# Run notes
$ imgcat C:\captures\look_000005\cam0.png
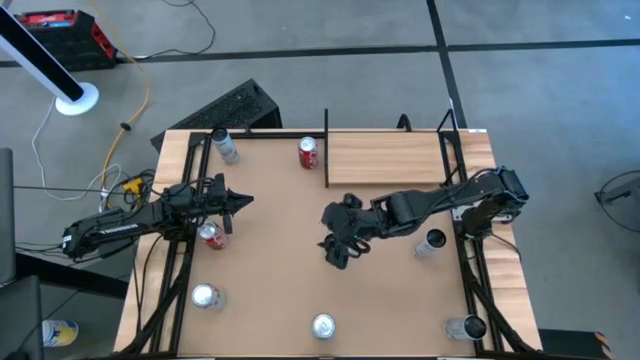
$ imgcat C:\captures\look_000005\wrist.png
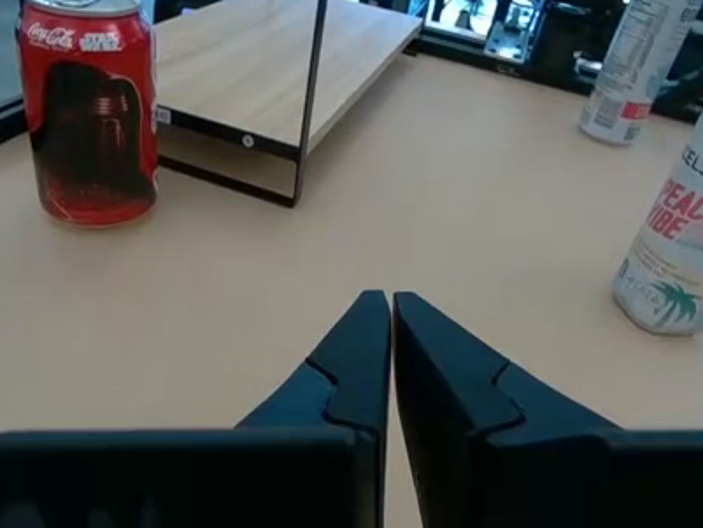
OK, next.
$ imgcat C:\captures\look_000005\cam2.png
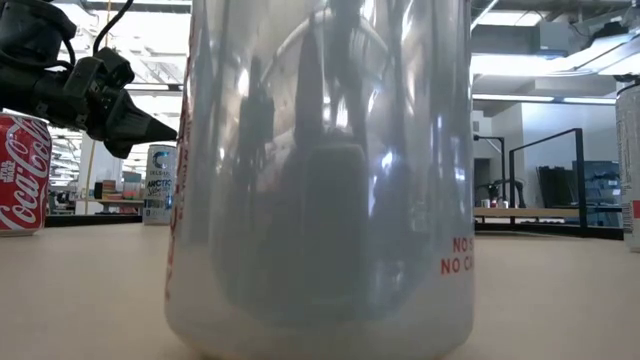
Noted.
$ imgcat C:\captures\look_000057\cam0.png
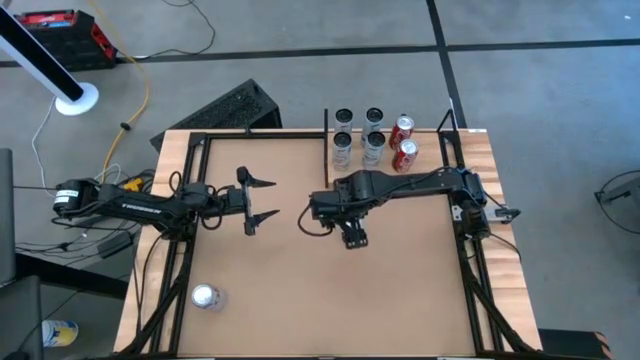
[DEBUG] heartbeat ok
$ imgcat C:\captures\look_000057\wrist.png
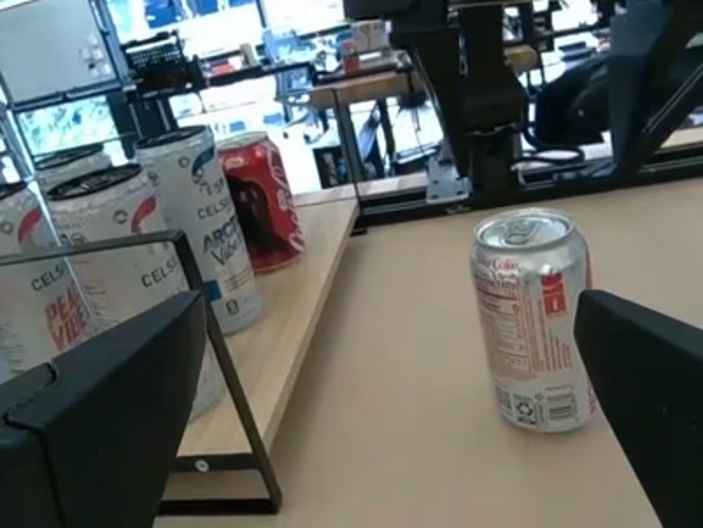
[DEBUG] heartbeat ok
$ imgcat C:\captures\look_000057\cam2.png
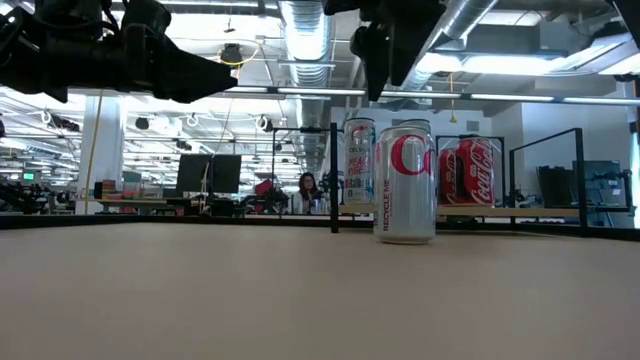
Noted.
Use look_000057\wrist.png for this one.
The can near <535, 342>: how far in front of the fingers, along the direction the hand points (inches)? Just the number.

6.9

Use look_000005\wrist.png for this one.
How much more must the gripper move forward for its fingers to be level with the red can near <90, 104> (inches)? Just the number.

7.0

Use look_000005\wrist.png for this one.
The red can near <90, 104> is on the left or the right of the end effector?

left

